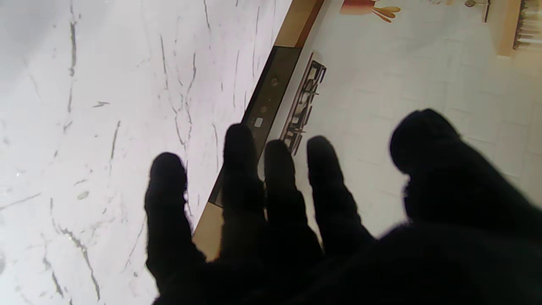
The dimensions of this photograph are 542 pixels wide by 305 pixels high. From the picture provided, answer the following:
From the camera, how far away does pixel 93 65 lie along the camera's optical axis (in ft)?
0.631

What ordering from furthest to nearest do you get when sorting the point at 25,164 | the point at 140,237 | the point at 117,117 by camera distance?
1. the point at 140,237
2. the point at 117,117
3. the point at 25,164

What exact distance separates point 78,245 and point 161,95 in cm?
18.1

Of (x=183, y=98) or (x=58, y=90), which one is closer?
(x=58, y=90)

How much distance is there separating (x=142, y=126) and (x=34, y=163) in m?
0.110

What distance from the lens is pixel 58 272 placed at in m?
0.210

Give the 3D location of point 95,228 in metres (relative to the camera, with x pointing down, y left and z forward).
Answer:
(0.079, 0.176, 0.239)

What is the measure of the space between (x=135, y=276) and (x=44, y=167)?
0.230 metres

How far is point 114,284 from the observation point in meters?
0.290

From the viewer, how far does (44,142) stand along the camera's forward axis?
17.2cm

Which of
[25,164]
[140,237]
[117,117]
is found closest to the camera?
[25,164]

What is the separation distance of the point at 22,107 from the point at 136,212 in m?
0.179

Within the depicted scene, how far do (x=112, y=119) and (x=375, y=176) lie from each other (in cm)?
56.0

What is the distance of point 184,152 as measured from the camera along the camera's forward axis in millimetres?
367

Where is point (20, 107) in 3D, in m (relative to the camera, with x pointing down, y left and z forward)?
(-0.031, 0.164, 0.152)

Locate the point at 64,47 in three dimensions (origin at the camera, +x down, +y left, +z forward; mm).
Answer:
(-78, 147, 167)

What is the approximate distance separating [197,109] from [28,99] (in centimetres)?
22.3

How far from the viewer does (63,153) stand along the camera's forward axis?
0.188m

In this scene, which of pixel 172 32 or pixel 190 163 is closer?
pixel 172 32

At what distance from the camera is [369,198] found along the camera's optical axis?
0.559 meters

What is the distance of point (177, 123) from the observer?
0.330 metres

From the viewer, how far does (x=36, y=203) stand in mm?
177

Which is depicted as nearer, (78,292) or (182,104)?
(78,292)
